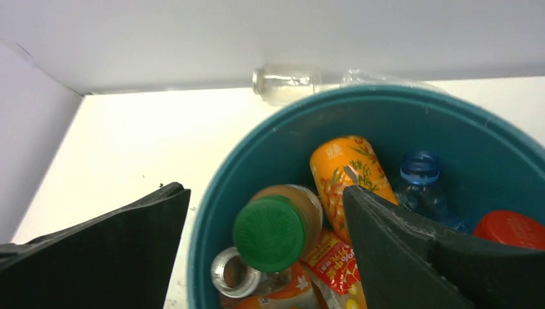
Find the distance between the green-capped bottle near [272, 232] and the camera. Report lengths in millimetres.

It's 146 millimetres away.

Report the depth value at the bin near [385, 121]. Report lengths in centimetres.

About 23.5 centimetres from the camera.

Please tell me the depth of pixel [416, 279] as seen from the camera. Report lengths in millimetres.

That's 77 millimetres.

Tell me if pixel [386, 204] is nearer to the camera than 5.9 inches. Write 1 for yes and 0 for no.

1

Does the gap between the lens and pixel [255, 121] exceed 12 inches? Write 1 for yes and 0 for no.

1

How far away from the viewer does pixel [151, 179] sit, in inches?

Its depth is about 23.2 inches.

